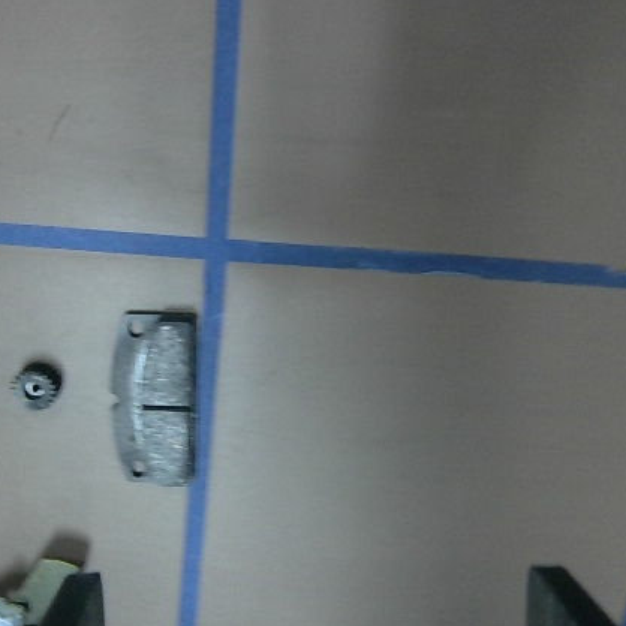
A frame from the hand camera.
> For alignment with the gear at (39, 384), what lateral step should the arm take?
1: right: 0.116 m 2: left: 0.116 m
2
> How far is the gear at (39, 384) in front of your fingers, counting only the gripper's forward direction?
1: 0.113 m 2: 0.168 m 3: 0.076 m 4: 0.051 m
2
